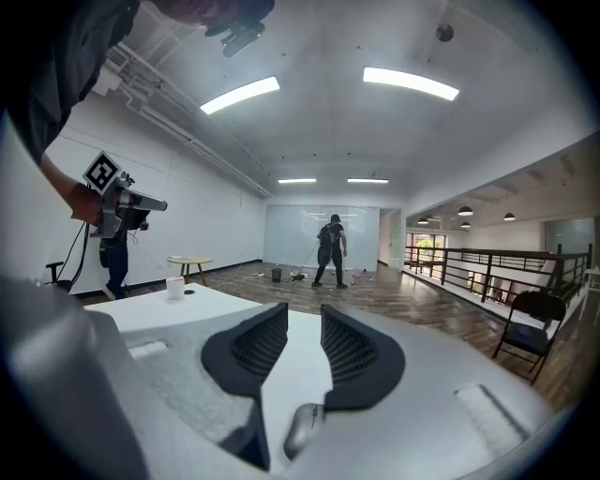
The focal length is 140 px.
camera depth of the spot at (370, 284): 301.9 cm
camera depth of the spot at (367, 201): 443.9 cm
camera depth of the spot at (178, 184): 207.5 cm
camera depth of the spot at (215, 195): 300.8 cm
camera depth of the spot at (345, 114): 222.1 cm
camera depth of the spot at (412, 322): 136.5 cm
